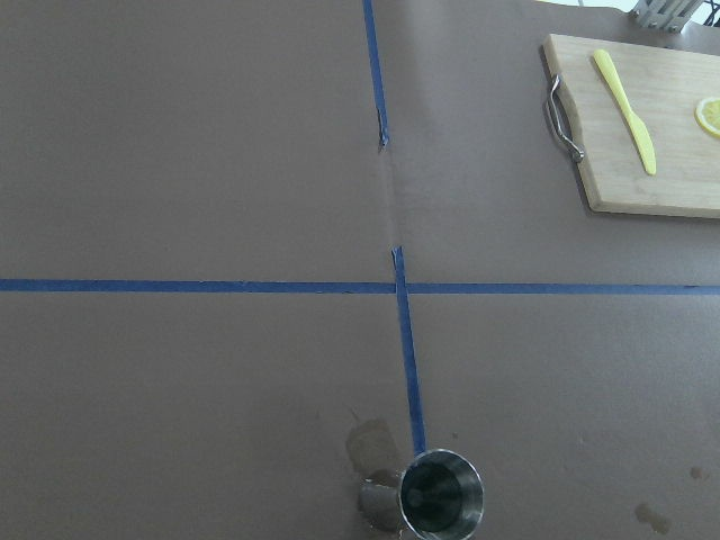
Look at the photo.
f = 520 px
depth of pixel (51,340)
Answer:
37.8 cm
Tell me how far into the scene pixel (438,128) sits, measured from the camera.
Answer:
54.0 cm
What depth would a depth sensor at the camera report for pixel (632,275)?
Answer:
51.3 cm
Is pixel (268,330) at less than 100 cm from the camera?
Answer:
yes
